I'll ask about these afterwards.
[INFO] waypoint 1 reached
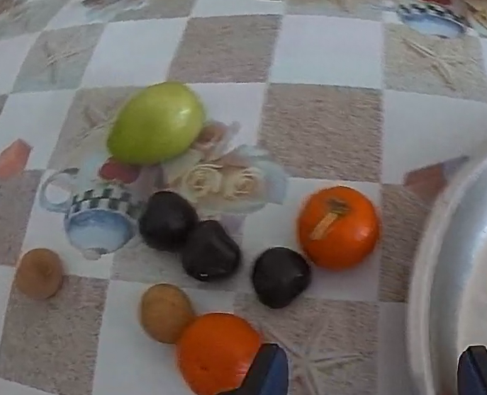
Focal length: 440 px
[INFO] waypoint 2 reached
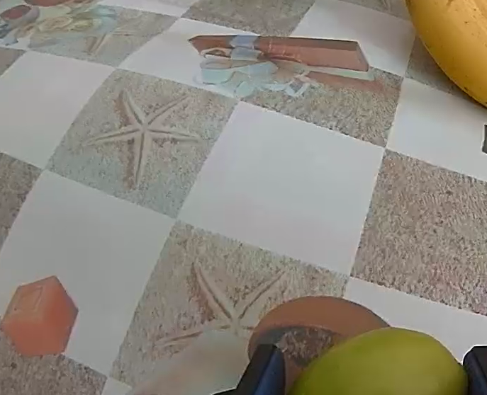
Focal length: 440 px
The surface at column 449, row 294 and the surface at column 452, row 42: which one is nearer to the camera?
The surface at column 449, row 294.
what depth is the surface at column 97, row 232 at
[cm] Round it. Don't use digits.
Sixteen centimetres.
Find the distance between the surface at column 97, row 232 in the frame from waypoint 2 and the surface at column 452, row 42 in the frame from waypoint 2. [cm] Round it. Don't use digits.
Eighteen centimetres.
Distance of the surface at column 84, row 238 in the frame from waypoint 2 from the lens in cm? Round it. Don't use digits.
Sixteen centimetres.
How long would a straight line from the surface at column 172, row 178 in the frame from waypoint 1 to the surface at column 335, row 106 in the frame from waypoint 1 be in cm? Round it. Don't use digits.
Ten centimetres.
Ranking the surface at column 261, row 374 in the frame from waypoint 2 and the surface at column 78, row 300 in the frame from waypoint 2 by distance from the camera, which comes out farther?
The surface at column 78, row 300 in the frame from waypoint 2.
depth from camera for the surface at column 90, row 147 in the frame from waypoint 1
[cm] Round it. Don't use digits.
Twenty-six centimetres.
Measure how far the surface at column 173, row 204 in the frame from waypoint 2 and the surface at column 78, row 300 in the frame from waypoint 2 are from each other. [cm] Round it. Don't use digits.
Five centimetres.
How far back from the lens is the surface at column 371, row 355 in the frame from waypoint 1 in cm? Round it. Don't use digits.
Eighteen centimetres.
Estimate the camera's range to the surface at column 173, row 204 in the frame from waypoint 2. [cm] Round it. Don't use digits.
Seventeen centimetres.
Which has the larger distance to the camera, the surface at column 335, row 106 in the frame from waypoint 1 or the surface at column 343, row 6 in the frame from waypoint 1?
The surface at column 343, row 6 in the frame from waypoint 1.
